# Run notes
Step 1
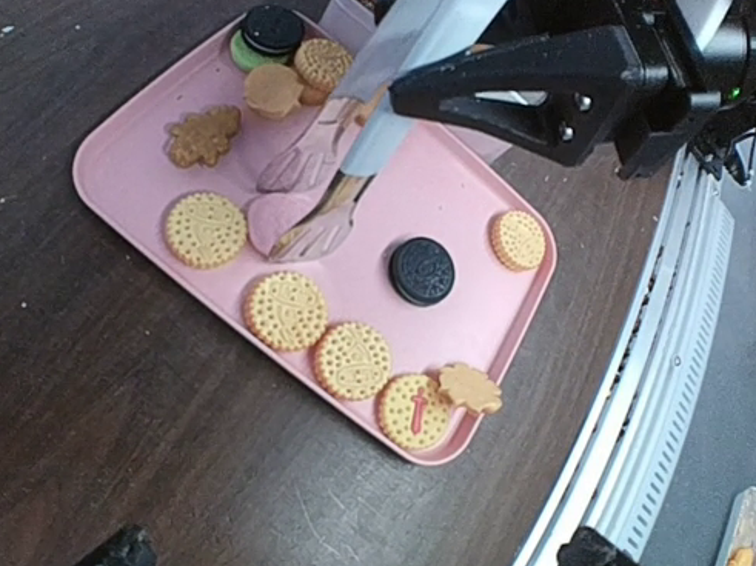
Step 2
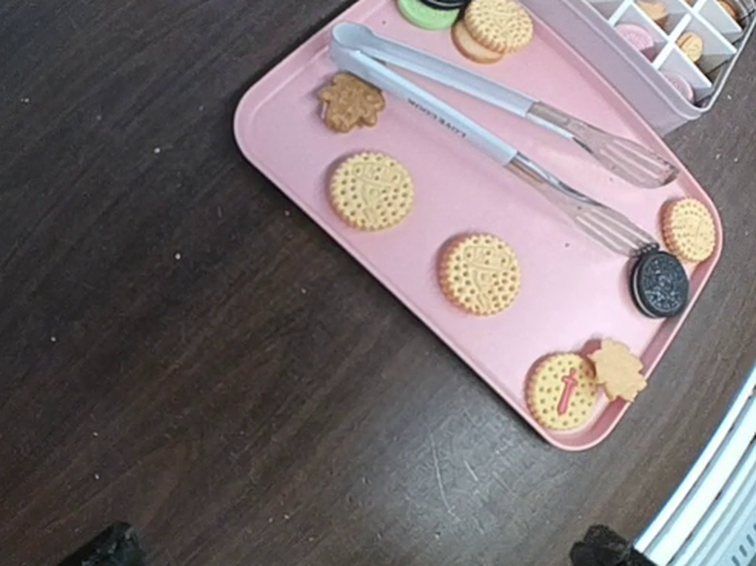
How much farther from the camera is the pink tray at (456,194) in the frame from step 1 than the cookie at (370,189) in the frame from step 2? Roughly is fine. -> 88 mm
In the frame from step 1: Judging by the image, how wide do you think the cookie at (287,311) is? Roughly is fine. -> 49 mm
